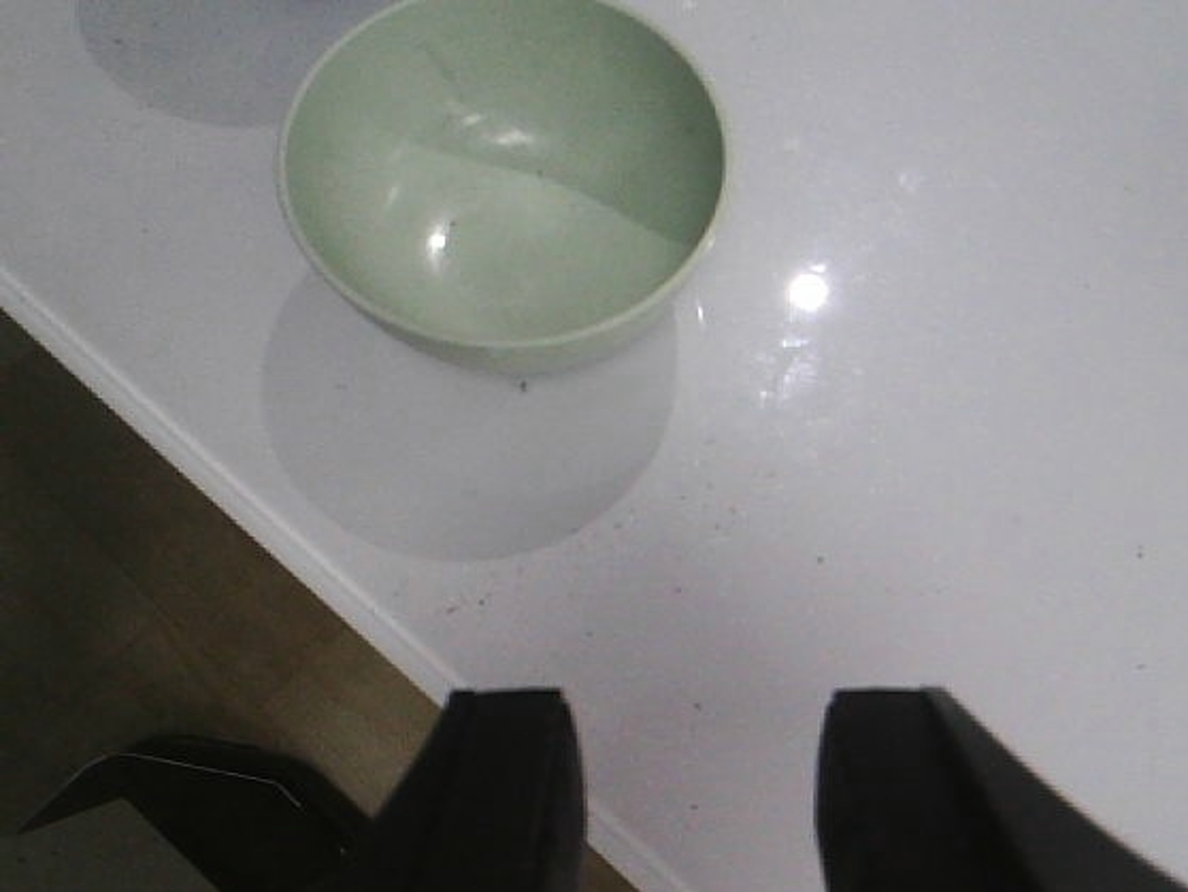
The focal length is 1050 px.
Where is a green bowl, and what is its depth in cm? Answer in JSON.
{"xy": [503, 164], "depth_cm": 36.7}
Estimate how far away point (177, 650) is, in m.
1.06
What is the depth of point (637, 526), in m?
0.34
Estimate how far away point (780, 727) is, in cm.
31.6
